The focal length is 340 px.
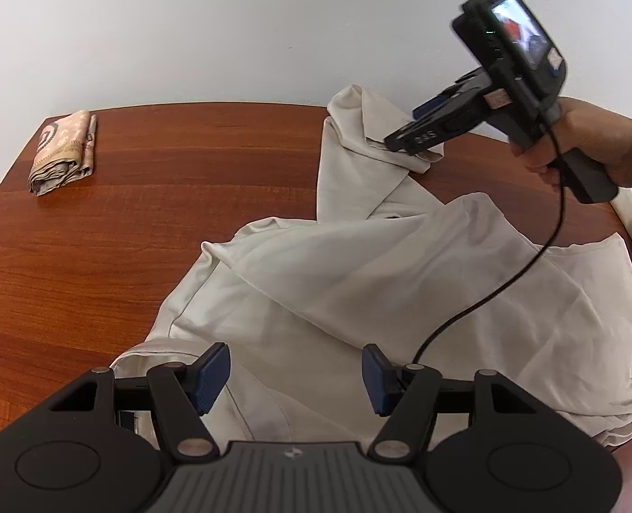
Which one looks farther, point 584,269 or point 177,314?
point 584,269

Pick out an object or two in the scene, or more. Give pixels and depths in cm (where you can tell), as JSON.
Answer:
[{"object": "black cable", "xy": [508, 282]}, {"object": "cream shirt", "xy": [394, 290], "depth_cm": 26.7}, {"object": "reddish-brown wooden tabletop", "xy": [123, 245], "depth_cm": 27.8}]

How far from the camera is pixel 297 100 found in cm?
42.8

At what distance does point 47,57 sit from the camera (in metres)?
0.301

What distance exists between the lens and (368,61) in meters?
0.381

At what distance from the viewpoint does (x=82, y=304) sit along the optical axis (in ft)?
0.789

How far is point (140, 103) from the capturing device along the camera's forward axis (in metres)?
0.403

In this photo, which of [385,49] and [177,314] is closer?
[177,314]

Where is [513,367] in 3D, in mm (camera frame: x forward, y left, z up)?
(251, -177, -96)

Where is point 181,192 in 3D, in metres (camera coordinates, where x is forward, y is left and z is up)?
(0.322, 0.137, 0.067)

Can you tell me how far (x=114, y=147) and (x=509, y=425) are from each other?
0.453 m

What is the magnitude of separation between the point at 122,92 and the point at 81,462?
1.622 ft

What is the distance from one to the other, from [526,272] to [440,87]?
0.277 meters

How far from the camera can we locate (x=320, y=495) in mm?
46

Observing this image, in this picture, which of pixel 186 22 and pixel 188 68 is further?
pixel 188 68

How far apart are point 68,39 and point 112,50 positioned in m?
0.075

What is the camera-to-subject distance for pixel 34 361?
0.202 meters

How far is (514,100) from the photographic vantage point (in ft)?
0.499
